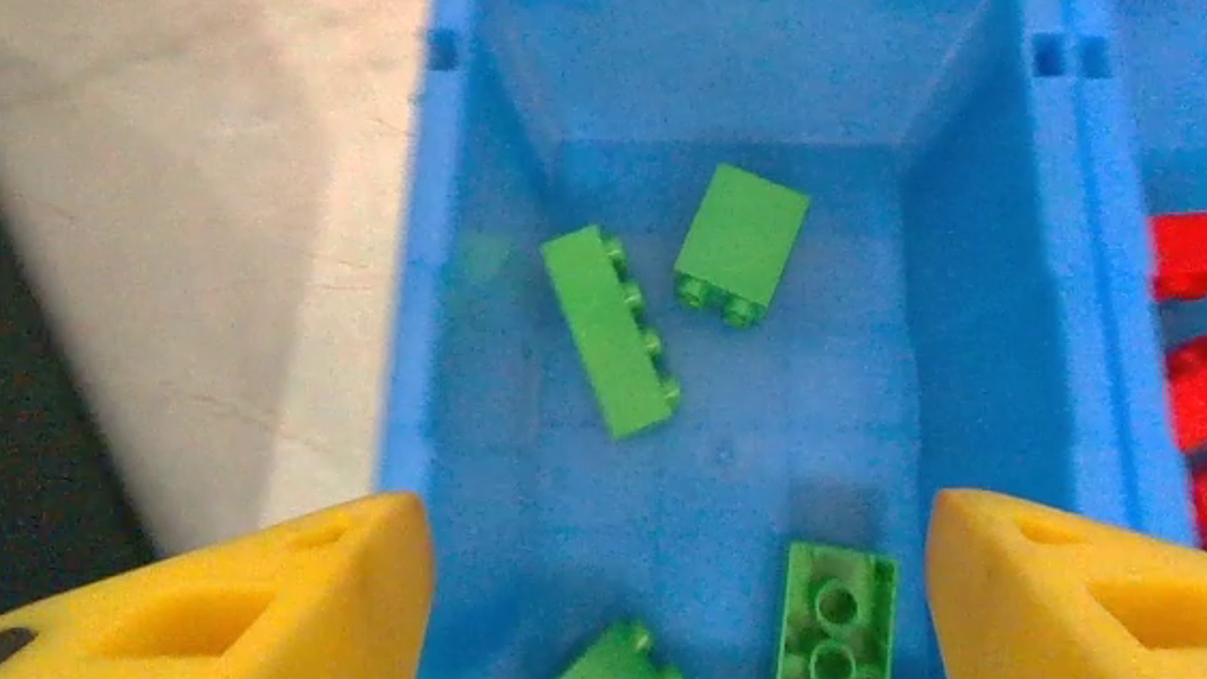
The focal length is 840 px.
Prompt: Now find how far the red lego at (1203, 249) is from the green lego at (747, 225). Give it in millimetres.
Response: approx. 142 mm

Prompt: Could a parallel gripper set to 14 mm close around the green lego at (747, 225)?
Response: no

Prompt: distance from camera to the red lego at (1203, 249) in millimetres?
Response: approx. 260 mm

Prompt: Need the green lego at (747, 225)'s length. Give it in millimetres.
Response: approx. 44 mm

Prompt: Need depth of the green brick at (841, 590) from the camera. Give it in millimetres.
Response: approx. 246 mm

